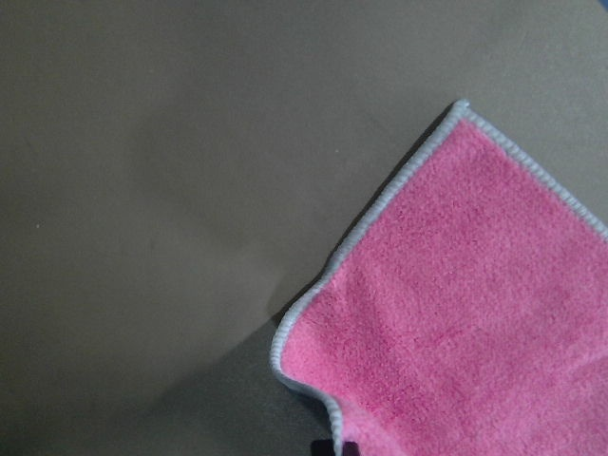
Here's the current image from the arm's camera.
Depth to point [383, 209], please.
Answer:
21.0 centimeters.
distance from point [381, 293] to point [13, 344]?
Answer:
18.3 centimeters.
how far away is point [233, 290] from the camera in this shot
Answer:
21.6 centimeters.
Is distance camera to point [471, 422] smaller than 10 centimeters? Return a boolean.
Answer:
False
